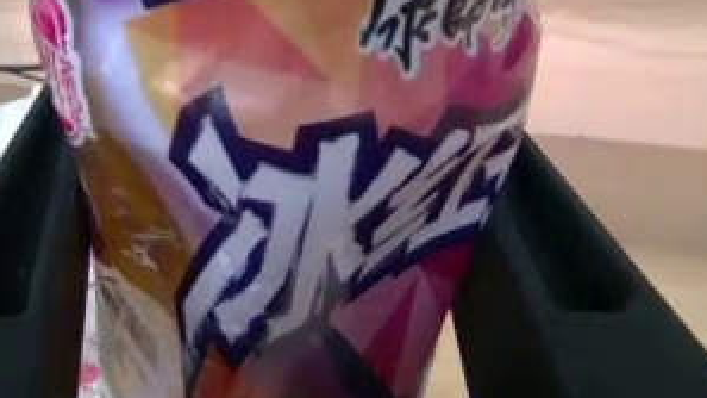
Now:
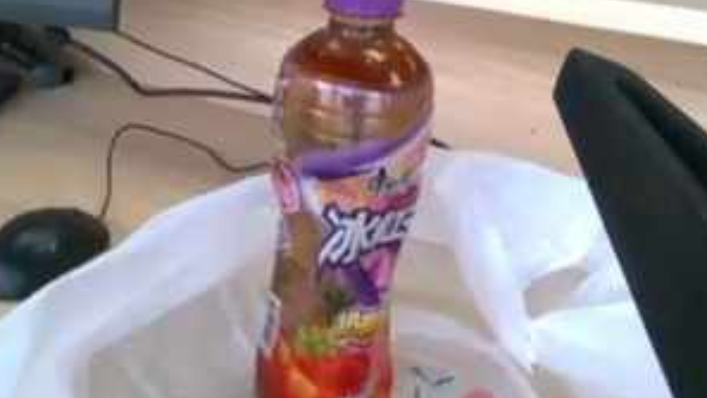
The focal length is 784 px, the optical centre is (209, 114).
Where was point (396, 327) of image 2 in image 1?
hidden
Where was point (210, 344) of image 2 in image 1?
out of view
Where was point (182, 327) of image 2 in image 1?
out of view
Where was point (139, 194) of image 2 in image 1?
out of view
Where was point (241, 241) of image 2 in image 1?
out of view
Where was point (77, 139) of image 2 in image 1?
out of view
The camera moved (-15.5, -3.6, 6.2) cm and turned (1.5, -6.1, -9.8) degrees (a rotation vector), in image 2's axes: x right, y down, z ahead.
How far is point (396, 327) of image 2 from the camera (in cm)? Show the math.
In image 1: hidden, so can't triangulate
Depth ≈ 41.3 cm
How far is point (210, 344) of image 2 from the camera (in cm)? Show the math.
In image 1: out of view, so can't triangulate
Depth ≈ 41.5 cm
